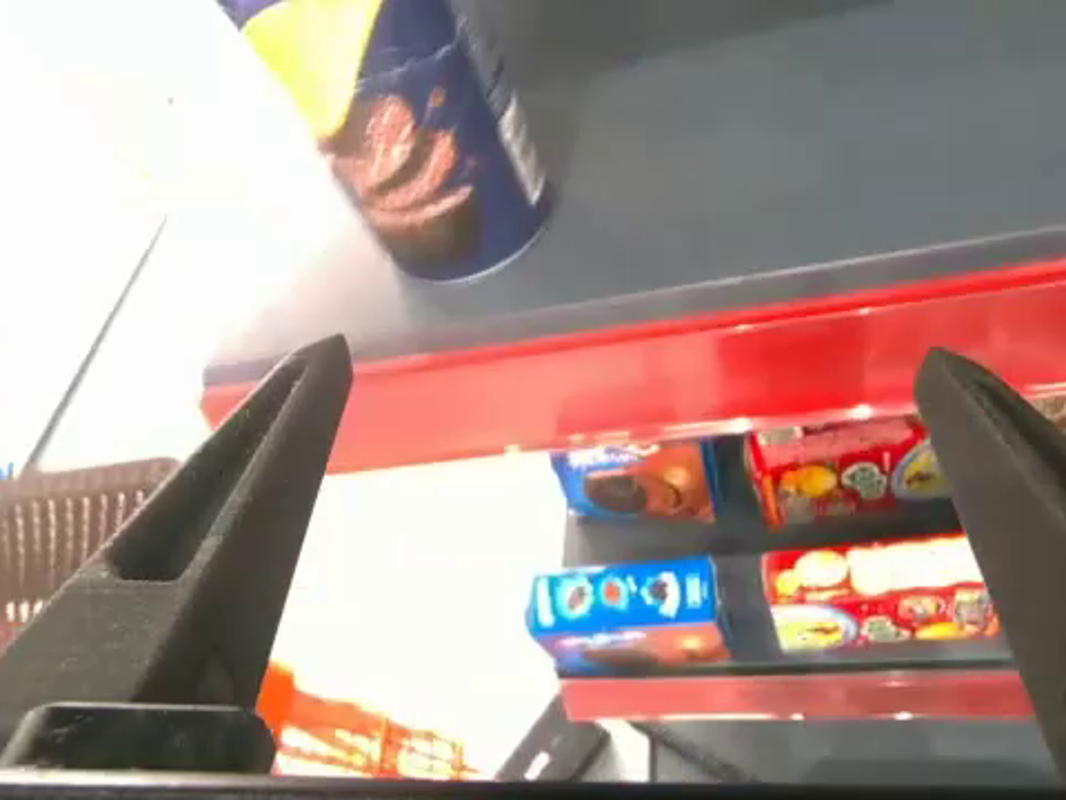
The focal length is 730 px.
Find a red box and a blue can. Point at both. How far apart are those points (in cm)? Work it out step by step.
Red box: at (878, 592), depth ≈ 44.0 cm
Blue can: at (389, 70), depth ≈ 19.3 cm
Difference across the image ≈ 31.0 cm
Depth difference = 44.0 - 19.3 = 24.7 cm
Straight-line distance = √(difference across the image² + depth difference²) = √(31.0² + 24.7²) = 39.6 cm
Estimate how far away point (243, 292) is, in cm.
28.3
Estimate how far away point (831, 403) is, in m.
0.216
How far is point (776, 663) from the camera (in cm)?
50.6
